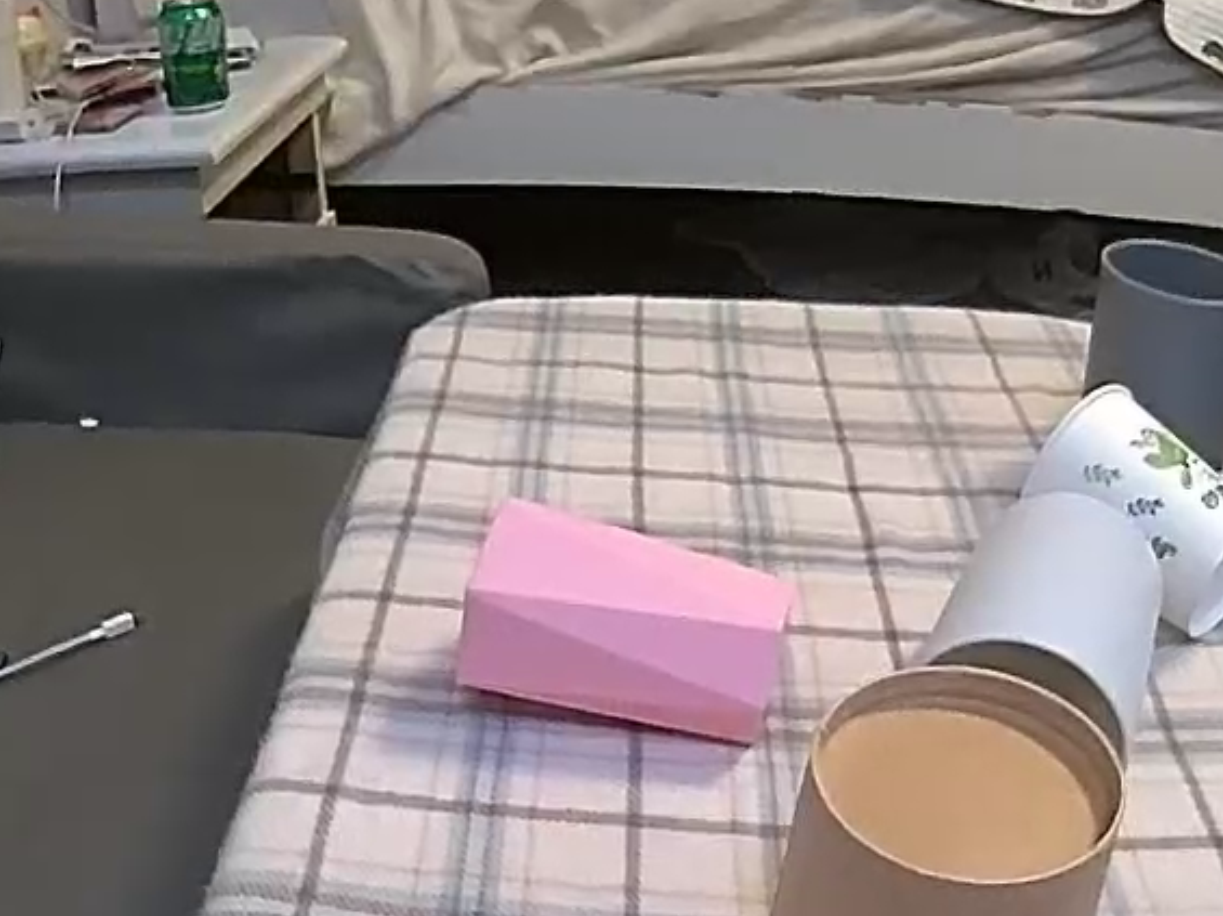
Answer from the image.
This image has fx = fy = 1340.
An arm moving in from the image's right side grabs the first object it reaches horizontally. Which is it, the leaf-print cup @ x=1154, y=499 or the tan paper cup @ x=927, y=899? the leaf-print cup
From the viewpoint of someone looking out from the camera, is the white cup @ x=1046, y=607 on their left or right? right
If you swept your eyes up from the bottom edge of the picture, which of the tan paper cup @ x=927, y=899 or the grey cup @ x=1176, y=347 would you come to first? the tan paper cup
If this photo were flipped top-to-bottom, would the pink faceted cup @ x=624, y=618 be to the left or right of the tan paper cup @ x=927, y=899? left
